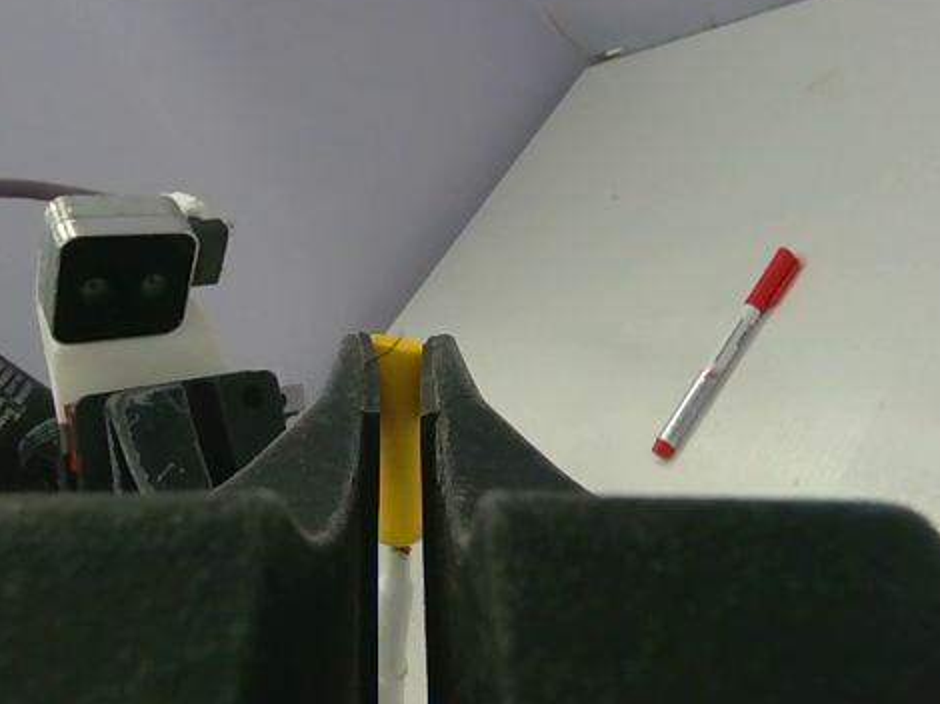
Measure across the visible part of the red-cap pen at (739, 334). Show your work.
True size ≈ 13.9 cm
Endpoints: (661, 457), (792, 254)
Size in pixels = √((792 - 661)² + (457 - 254)²) = 242 px
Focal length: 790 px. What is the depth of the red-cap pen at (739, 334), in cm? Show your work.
Depth = focal length · true size / size in pixels = 790 · 13.9 / 242 = 45.4 cm
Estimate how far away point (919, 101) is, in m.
0.464
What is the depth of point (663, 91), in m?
0.736
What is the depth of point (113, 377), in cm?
24.4
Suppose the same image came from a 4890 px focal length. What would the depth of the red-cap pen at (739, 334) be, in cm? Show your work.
Depth = focal length · true size / size in pixels = 4890 · 13.9 / 242 = 280.9 cm
